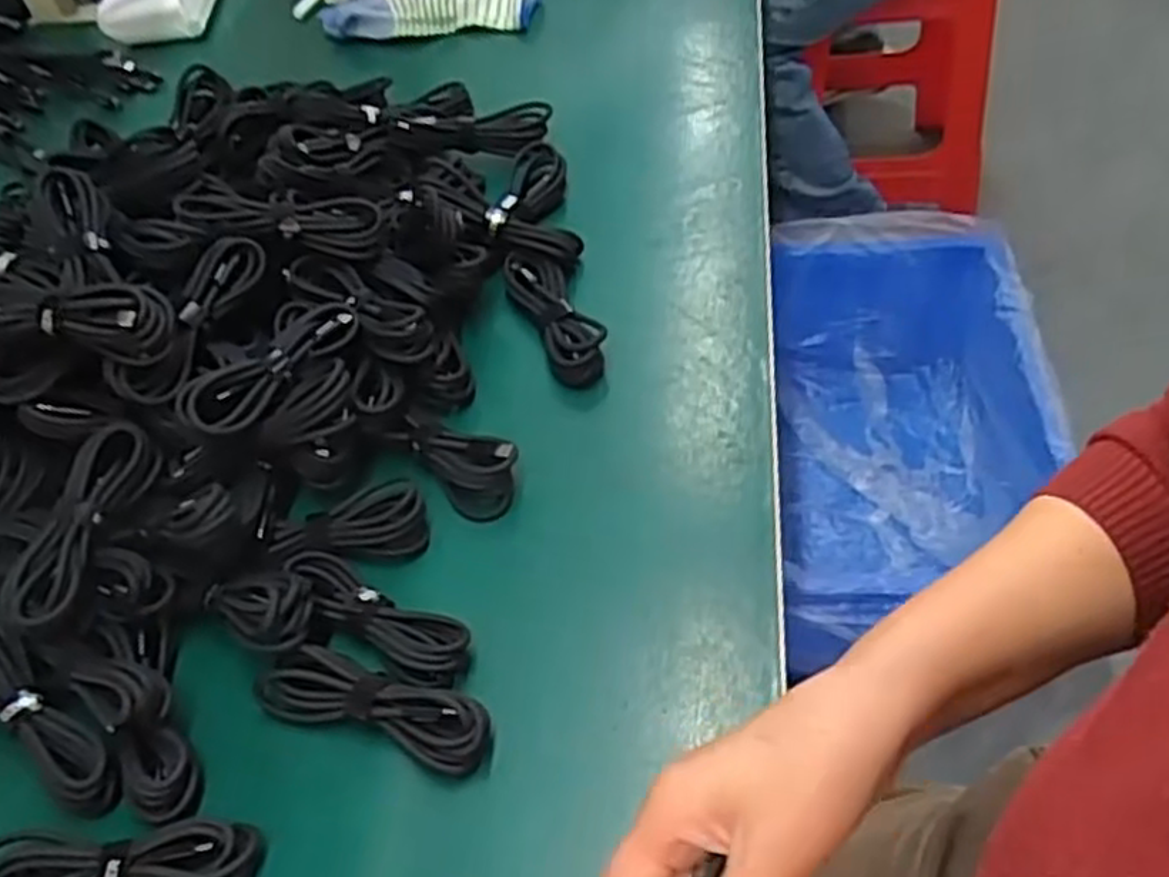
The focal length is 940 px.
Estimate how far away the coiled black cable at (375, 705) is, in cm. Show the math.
Endpoints: (262, 670), (491, 752)
True span: about 11.0 cm
Apparent span = sqrt((491 - 262)^2 + (752 - 670)^2) = 243 px
Depth = focal length * true span / apparent span = 940 * 11.0 / 243 = 42.6 cm
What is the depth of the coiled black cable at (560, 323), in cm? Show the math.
Endpoints: (514, 255), (592, 389)
True span: about 9.4 cm
Apparent span = sqrt((592 - 514)^2 + (389 - 255)^2) = 155 px
Depth = focal length * true span / apparent span = 940 * 9.4 / 155 = 57.0 cm
